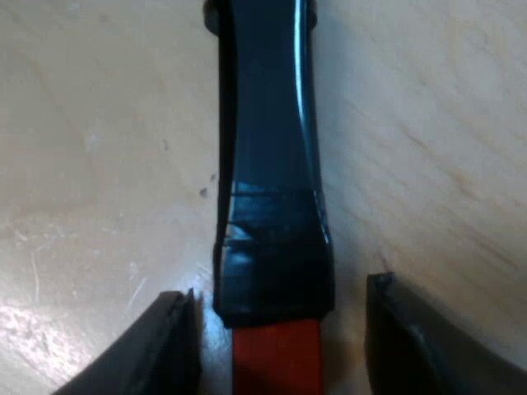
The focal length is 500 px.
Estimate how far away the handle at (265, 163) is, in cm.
10.1
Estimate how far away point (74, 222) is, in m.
0.127
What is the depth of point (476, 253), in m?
0.130
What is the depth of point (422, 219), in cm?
13.1
